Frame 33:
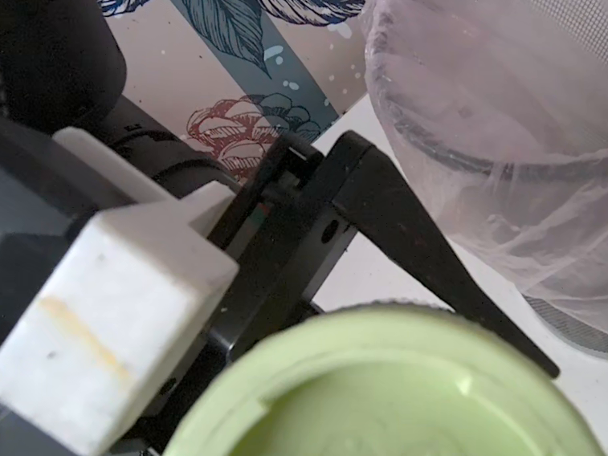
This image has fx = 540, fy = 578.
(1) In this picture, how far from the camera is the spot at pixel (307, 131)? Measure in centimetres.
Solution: about 82.3 cm
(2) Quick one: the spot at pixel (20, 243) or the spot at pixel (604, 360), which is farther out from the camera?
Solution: the spot at pixel (604, 360)
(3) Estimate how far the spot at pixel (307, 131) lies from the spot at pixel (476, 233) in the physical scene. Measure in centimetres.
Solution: about 59.0 cm
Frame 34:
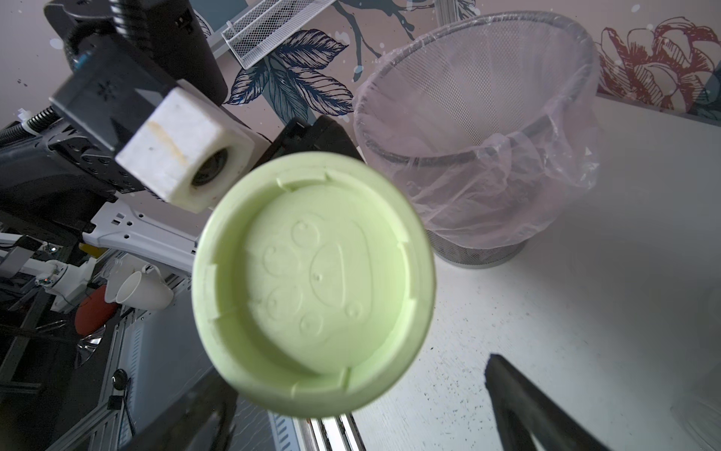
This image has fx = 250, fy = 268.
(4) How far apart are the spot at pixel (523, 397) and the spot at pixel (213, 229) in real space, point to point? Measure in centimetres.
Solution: about 10.5 cm
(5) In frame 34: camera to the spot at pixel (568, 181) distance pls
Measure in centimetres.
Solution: about 20.9 cm
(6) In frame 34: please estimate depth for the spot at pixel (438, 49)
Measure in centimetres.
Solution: about 35.4 cm
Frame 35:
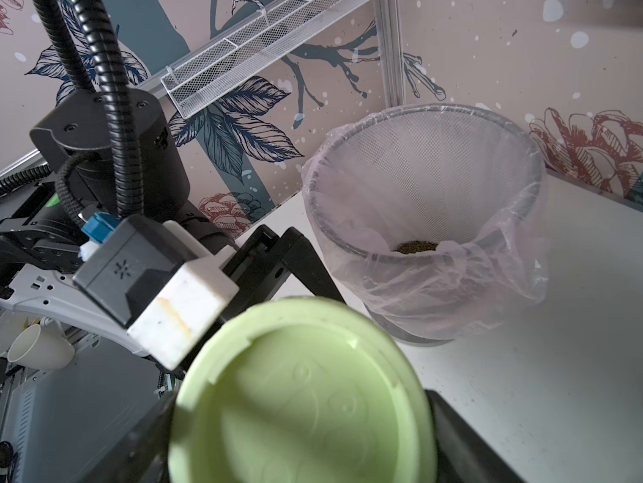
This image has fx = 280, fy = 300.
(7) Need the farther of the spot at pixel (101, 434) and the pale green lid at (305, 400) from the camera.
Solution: the spot at pixel (101, 434)
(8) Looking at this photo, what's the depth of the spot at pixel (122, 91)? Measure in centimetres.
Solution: about 10.3 cm
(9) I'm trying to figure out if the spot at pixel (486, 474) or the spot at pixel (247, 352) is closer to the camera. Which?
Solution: the spot at pixel (486, 474)
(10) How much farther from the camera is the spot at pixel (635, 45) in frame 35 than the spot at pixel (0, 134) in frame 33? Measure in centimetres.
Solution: 35.5 cm
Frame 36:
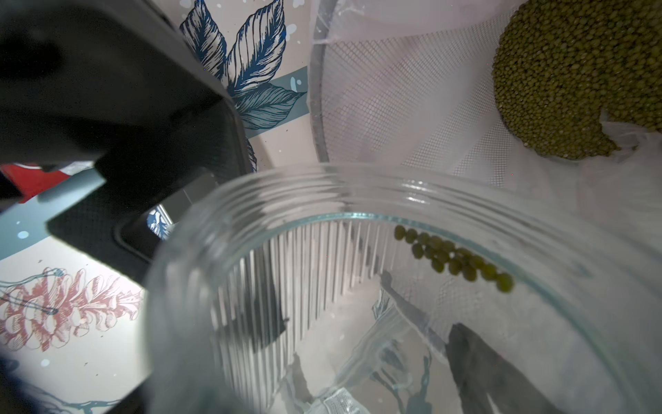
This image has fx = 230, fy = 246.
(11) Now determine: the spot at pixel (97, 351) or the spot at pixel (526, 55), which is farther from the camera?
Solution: the spot at pixel (97, 351)
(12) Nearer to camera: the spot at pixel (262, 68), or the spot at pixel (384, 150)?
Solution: the spot at pixel (384, 150)
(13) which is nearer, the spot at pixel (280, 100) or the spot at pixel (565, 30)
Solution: the spot at pixel (565, 30)
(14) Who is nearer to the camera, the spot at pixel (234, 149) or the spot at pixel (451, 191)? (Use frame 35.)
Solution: the spot at pixel (451, 191)
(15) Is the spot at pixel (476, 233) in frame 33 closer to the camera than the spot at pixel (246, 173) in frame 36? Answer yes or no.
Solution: no
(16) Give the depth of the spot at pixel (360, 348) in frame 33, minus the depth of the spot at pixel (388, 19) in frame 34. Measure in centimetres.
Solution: -58.4 cm
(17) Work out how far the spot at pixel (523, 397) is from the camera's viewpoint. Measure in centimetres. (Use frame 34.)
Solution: about 7.3 cm
